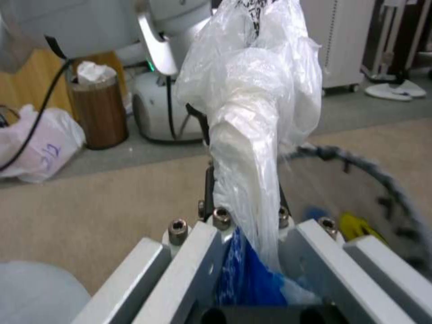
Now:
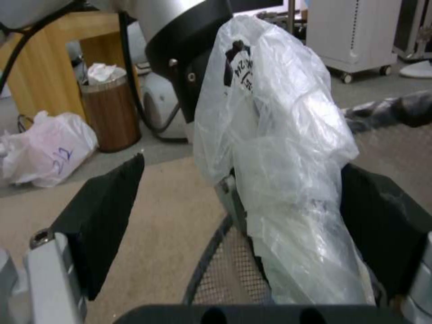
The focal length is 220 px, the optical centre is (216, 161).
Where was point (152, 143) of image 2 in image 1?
[140, 143]
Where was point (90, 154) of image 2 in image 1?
[78, 150]
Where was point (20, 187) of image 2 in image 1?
[4, 181]
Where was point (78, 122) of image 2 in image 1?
[66, 118]
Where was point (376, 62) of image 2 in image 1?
[346, 80]
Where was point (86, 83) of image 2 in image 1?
[75, 81]
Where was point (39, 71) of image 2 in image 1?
[25, 64]
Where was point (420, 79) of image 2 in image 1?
[381, 100]
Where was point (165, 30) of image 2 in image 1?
moved
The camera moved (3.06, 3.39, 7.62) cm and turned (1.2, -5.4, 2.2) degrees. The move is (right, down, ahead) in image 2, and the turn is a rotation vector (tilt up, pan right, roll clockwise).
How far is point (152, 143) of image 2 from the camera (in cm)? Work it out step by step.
In image 1: (140, 143)
Lens distortion: small
With the camera's turn undone = (140, 143) rotated by (-1.2, 5.4, -2.2) degrees = (162, 151)
Disparity in x = 162 - 152 = 10 px
Pixels from centre = 162 - 216 = -54 px
Depth = (focal length * move right - pixels from centre * move ahead) / disparity = (220 * 3.06 - (-54) * 7.62) / 10 = (673.2 - (-411.48)) / 10 = 1084.68 / 10 = 108.5 cm
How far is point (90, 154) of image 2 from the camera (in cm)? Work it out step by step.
In image 1: (78, 150)
Lens distortion: small
With the camera's turn undone = (78, 150) rotated by (-1.2, 5.4, -2.2) degrees = (105, 160)
Disparity in x = 105 - 90 = 15 px
Pixels from centre = 105 - 216 = -111 px
Depth = (focal length * move right - pixels from centre * move ahead) / disparity = (220 * 3.06 - (-111) * 7.62) / 15 = (673.2 - (-845.82)) / 15 = 1519.02 / 15 = 101.3 cm
